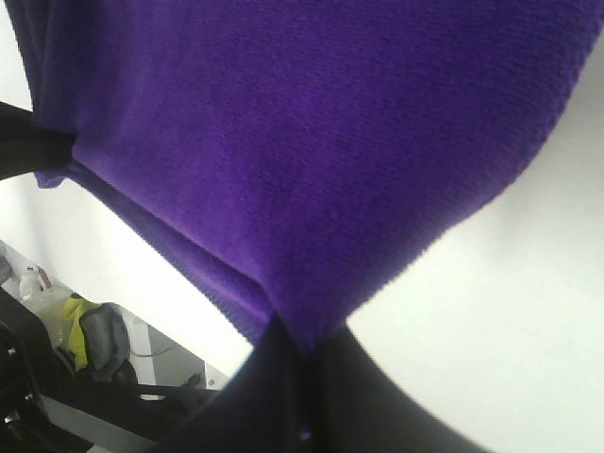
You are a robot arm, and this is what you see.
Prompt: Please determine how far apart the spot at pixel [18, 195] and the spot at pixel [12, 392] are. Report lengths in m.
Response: 0.229 m

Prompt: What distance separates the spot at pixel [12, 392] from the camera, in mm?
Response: 516 mm

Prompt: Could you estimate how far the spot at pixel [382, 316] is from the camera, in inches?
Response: 9.2 in

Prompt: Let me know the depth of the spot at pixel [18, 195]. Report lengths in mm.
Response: 441 mm

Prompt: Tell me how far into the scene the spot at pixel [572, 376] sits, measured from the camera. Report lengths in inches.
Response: 7.5 in

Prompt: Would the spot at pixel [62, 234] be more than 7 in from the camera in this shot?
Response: Yes

